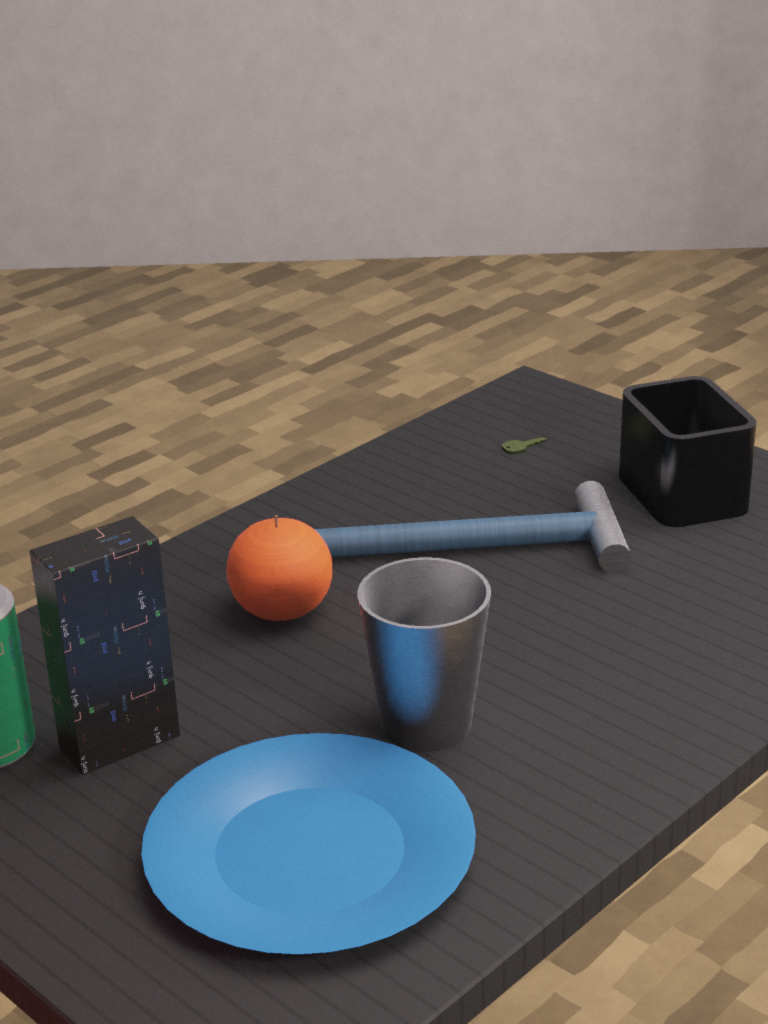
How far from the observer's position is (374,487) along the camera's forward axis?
1512 millimetres

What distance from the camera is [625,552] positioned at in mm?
1365

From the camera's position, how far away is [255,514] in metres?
1.474

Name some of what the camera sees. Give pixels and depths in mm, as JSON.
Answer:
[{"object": "hammer", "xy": [494, 532], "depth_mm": 1397}, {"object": "cup", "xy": [425, 658], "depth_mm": 1119}]

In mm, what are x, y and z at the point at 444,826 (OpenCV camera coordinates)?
(39, 204, 1082)

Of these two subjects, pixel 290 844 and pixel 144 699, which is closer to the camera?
pixel 290 844

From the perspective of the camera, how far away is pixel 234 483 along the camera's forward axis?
3100 mm

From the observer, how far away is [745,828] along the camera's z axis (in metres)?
2.216

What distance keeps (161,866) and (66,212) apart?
319.1 centimetres

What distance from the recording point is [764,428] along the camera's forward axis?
3.238 metres

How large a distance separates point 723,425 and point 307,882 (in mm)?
624

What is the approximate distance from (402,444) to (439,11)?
247.5 cm

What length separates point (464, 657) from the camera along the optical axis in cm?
113.1

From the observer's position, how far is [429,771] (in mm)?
1127

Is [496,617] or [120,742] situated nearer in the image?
[120,742]

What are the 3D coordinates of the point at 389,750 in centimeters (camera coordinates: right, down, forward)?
(0.4, 16.4, 114.9)

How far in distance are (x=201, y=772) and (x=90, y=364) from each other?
100.68 inches

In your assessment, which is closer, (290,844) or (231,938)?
(231,938)
